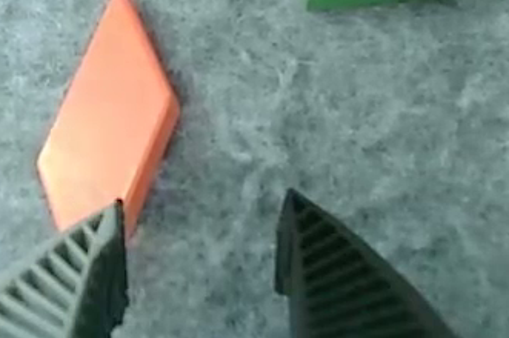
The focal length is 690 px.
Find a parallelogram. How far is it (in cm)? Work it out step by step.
Pixel: (109, 119)
Edge pixels: (64, 97), (169, 141)
Size in pixels = √((169 − 64)² + (141 − 97)²) = 114 px
Physical size ≈ 2.5 cm
Depth = focal length × physical size / size in pixels = 690 × 2.5 / 114 = 15.1 cm
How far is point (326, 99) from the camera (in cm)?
14.6
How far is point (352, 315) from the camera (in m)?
0.093
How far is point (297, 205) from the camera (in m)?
0.125
